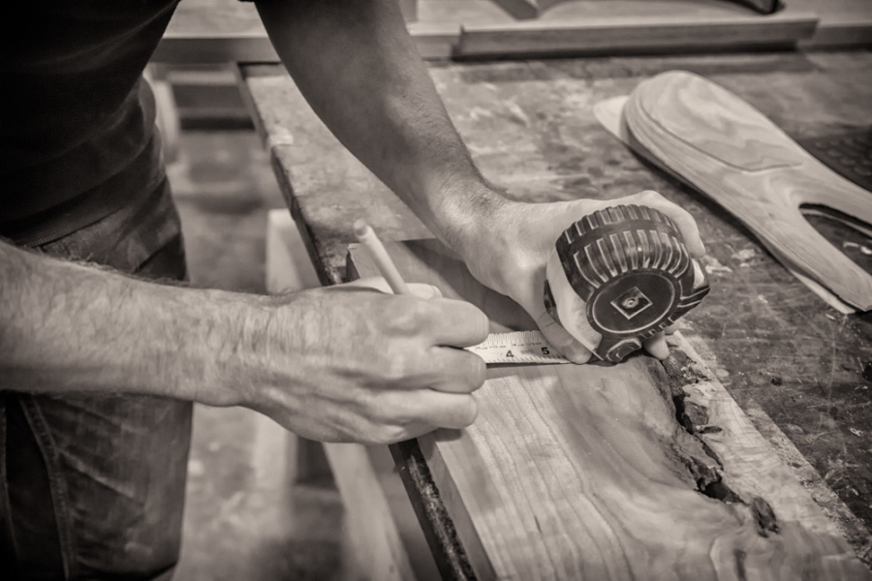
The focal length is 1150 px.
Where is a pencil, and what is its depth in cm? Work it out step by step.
Pixel: (380, 257)
Edge pixels: (356, 220), (404, 293)
Apparent size = sqrt((404 - 356)^2 + (293 - 220)^2) = 87 px
Real size: about 4.4 cm
Distance = focal length * real size / apparent size = 1150 * 4.4 / 87 = 58.2 cm
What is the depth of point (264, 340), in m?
0.578
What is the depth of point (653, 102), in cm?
88.0
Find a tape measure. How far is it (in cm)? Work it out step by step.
Pixel: (624, 277)
Edge pixels: (554, 318), (684, 246)
Apparent size = sqrt((684 - 554)^2 + (318 - 246)^2) = 149 px
Real size: about 7.7 cm
Distance = focal length * real size / apparent size = 1150 * 7.7 / 149 = 59.4 cm
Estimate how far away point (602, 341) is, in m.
0.631
